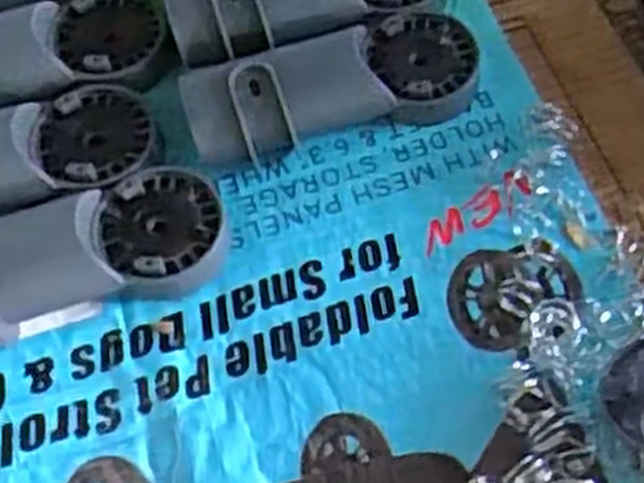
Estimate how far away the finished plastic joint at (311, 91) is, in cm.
54.3
